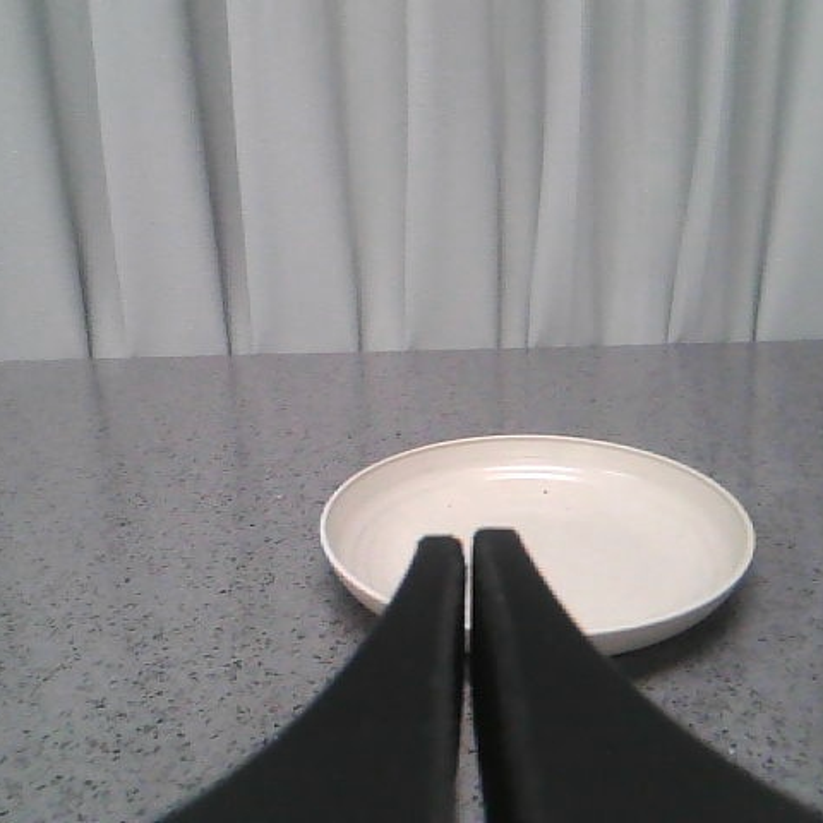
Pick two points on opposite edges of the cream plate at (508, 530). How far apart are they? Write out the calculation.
True span ≈ 19.6 cm
Edges: (330, 498), (747, 573)
Apparent span = sqrt((747 - 330)^2 + (573 - 498)^2) = 424 px
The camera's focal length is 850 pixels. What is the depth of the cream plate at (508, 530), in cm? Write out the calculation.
Depth = focal length * true span / apparent span = 850 * 19.6 / 424 = 39.3 cm
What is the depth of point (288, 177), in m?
0.736
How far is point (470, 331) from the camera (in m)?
0.793
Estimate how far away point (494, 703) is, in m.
0.084
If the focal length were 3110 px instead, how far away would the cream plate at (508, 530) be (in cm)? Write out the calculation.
Depth = focal length * true span / apparent span = 3110 * 19.6 / 424 = 143.8 cm
